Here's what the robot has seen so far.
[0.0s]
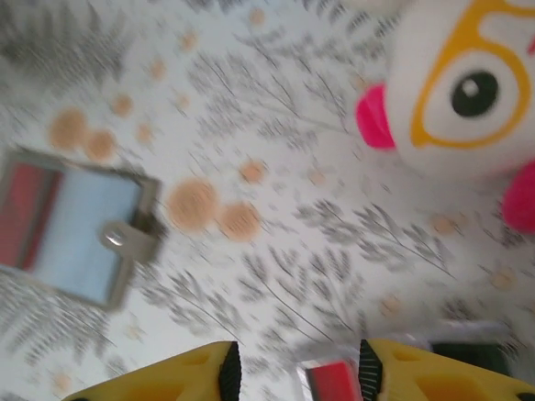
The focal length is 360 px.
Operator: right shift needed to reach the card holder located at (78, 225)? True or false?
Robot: False
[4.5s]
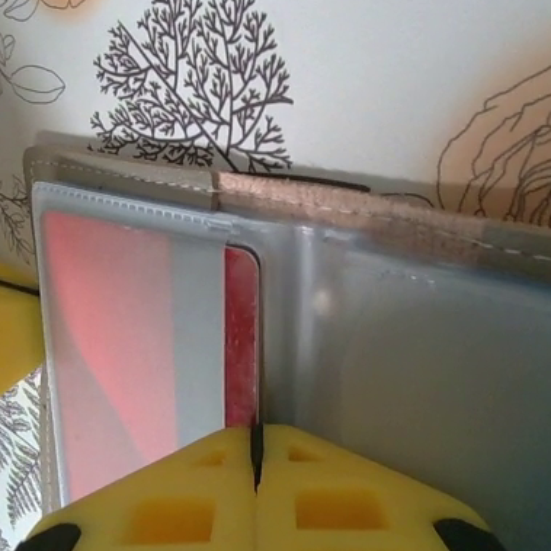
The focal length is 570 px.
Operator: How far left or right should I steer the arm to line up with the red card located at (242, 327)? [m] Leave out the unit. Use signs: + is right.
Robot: -0.002
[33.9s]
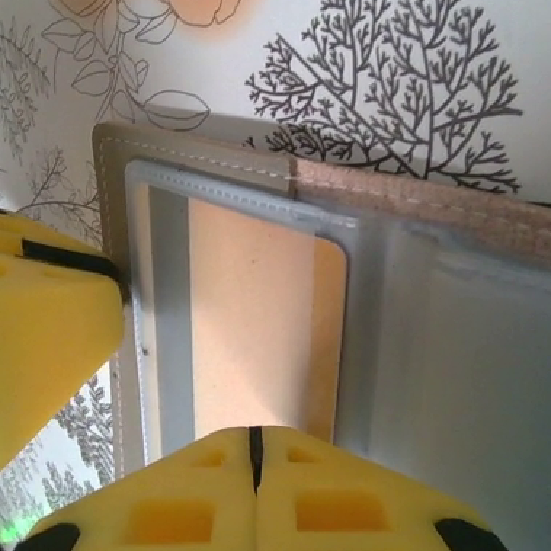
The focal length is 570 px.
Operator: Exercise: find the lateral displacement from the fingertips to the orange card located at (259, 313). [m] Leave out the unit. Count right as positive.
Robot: 0.001
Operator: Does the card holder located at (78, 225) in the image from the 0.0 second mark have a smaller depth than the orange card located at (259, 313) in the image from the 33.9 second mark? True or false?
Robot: False
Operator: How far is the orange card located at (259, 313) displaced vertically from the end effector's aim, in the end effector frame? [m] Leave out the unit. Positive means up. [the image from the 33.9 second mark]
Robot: 0.015
